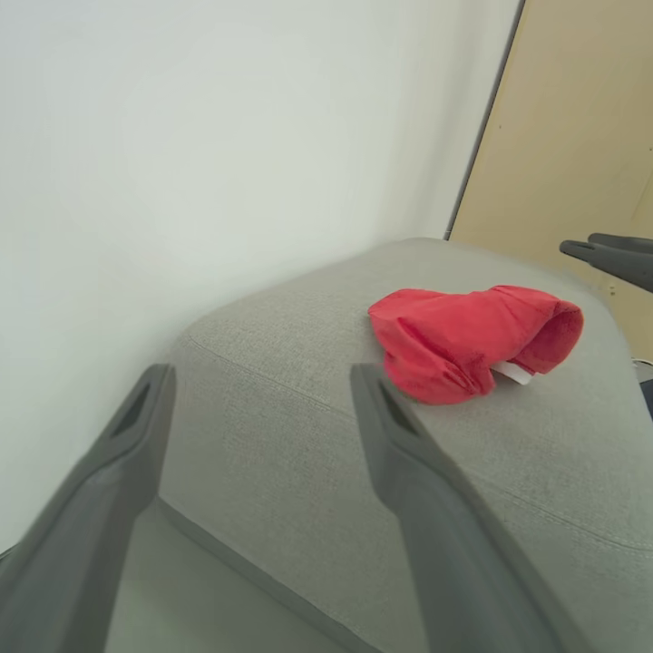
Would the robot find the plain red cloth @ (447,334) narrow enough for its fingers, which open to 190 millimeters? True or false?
True.
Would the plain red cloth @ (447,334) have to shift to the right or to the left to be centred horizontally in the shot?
Left.
